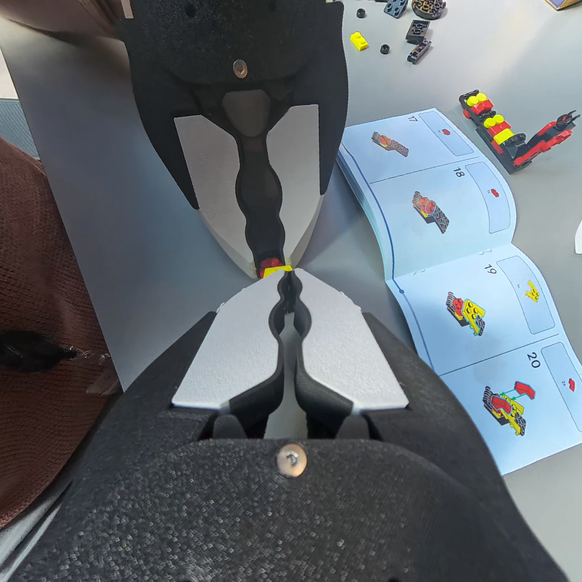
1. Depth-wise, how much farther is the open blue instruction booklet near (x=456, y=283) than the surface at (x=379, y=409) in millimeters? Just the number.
107
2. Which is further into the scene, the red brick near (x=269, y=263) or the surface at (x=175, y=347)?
red brick near (x=269, y=263)
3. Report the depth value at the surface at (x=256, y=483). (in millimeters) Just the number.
46
